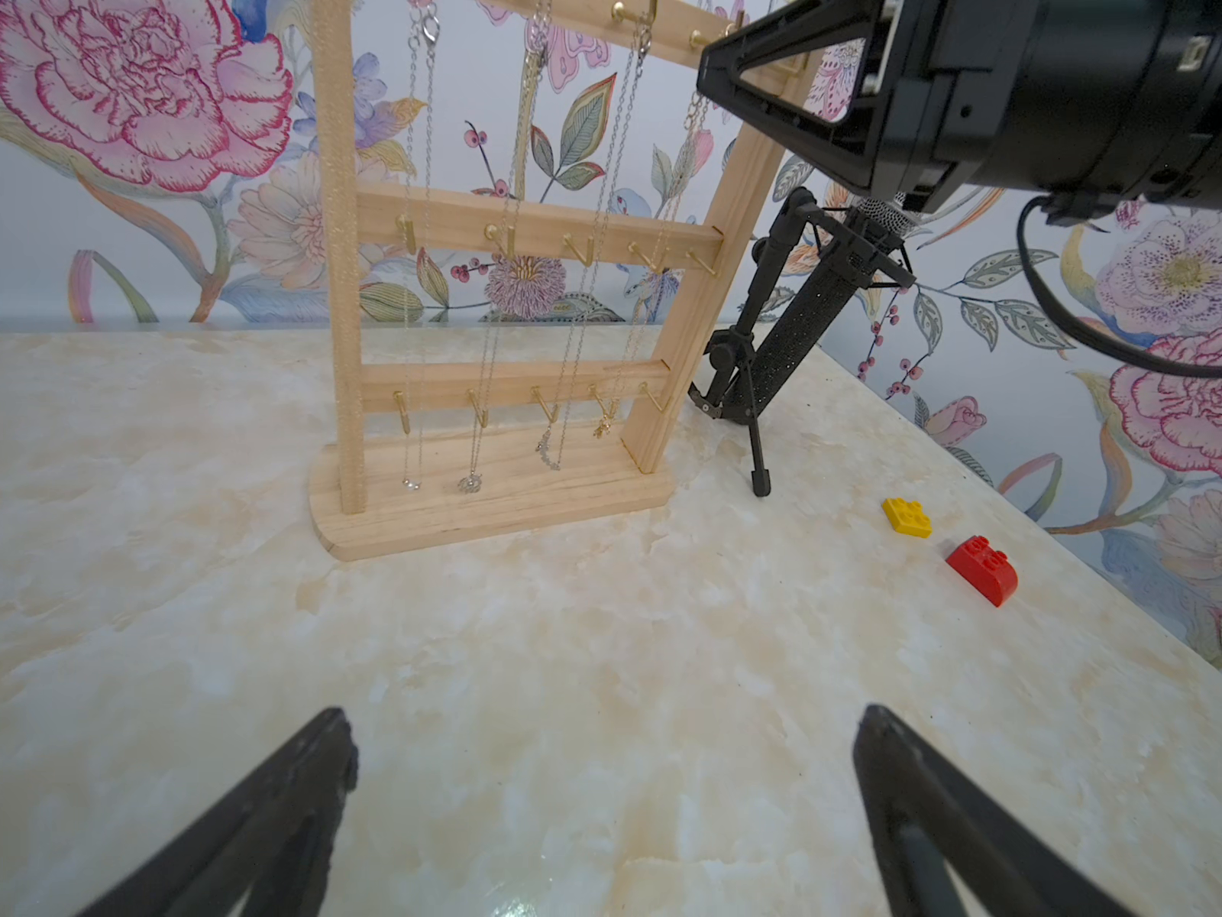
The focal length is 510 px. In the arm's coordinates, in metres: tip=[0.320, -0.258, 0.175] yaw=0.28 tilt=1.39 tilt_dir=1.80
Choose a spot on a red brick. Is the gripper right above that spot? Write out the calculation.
Red brick: pixel (983, 568)
Going straight down, the gripper lands: below the image
Gap right in the image ~ 0.353 m
Gap up in the image ~ 0.230 m
Image right, in the arm's axes = (cos(yaw), sin(yaw)) = (cos(0.28), sin(0.28)) = (0.961, 0.276)
Image up, in the arm's axes = (-sin(yaw), cos(yaw)) = (-0.276, 0.961)
Move = gap right * image right + gap up * image up = 0.353 * (0.961, 0.276) + 0.230 * (-0.276, 0.961) = (0.276, 0.318) m
Goal = tip + move = (0.320, -0.258) + (0.276, 0.318) = (0.596, 0.060) m
Length of the move = sqrt(0.276**2 + 0.318**2) = 0.421 m
Lined up (within 0.02 m)? 0.421 >= 0.02, so no
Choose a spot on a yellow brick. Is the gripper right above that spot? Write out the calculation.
Yellow brick: pixel (906, 516)
Going straight down, the gripper lands: below the image
Gap right in the image ~ 0.310 m
Gap up in the image ~ 0.278 m
Image right, in the arm's axes = (cos(yaw), sin(yaw)) = (cos(0.28), sin(0.28)) = (0.961, 0.276)
Image up, in the arm's axes = (-sin(yaw), cos(yaw)) = (-0.276, 0.961)
Move = gap right * image right + gap up * image up = 0.310 * (0.961, 0.276) + 0.278 * (-0.276, 0.961) = (0.221, 0.353) m
Goal = tip + move = (0.320, -0.258) + (0.221, 0.353) = (0.541, 0.095) m
Length of the move = sqrt(0.221**2 + 0.353**2) = 0.416 m
Lined up (within 0.02 m)? 0.416 >= 0.02, so no
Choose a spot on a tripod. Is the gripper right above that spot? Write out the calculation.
Tripod: pixel (794, 341)
Going straight down, the gripper lands: below the image
Gap right in the image ~ 0.190 m
Gap up in the image ~ 0.374 m
Image right, in the arm's axes = (cos(yaw), sin(yaw)) = (cos(0.28), sin(0.28)) = (0.961, 0.276)
Image up, in the arm's axes = (-sin(yaw), cos(yaw)) = (-0.276, 0.961)
Move = gap right * image right + gap up * image up = 0.190 * (0.961, 0.276) + 0.374 * (-0.276, 0.961) = (0.079, 0.412) m
Goal = tip + move = (0.320, -0.258) + (0.079, 0.412) = (0.399, 0.154) m
Length of the move = sqrt(0.079**2 + 0.412**2) = 0.420 m
Lined up (within 0.02 m)? 0.420 >= 0.02, so no
